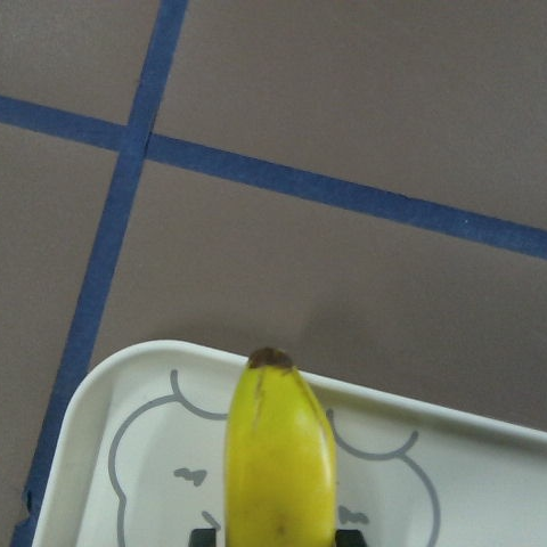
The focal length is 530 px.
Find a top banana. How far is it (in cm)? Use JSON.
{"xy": [280, 447], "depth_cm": 14.2}
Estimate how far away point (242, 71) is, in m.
0.188
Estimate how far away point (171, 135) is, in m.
0.189
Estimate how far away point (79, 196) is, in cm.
18.9
